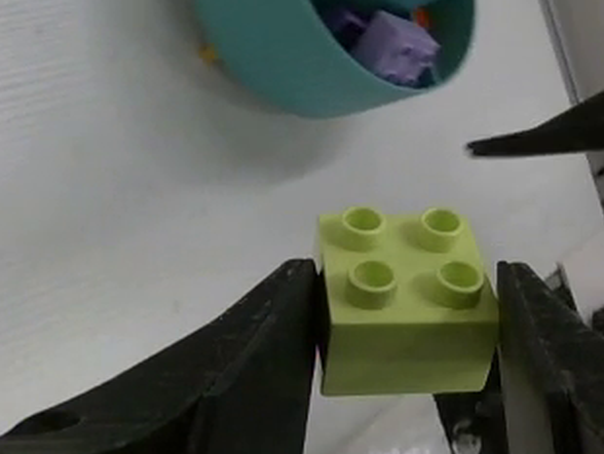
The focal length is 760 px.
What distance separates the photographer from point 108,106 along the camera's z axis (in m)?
0.379

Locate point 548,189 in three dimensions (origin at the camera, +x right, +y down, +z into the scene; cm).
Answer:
(21.3, -3.2, 63.6)

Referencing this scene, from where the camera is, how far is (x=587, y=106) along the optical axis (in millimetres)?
226

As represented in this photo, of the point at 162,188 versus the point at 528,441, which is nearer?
the point at 528,441

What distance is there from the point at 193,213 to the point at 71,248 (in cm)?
6.5

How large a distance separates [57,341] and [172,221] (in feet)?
0.260

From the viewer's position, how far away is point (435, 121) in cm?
54.4

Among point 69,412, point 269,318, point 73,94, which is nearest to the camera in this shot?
point 69,412

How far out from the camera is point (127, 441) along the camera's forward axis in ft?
0.220

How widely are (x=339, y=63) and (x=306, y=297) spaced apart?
24.2cm

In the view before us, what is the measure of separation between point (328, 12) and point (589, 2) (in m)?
0.449

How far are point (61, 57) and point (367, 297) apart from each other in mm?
279

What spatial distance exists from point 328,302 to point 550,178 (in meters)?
0.551

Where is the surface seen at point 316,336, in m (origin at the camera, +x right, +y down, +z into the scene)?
(0.003, 0.020, 0.143)

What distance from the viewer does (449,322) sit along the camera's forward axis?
0.432ft

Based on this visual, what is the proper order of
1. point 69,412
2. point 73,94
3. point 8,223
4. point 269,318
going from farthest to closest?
point 73,94, point 8,223, point 269,318, point 69,412

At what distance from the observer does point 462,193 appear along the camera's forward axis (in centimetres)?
55.4

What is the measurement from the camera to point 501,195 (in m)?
0.586

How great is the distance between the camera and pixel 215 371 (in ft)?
0.309

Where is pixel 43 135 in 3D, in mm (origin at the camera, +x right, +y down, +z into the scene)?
(-112, -41, 358)

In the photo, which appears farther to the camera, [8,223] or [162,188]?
[162,188]

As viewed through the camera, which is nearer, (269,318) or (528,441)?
(528,441)

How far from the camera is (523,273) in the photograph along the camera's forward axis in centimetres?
12.8
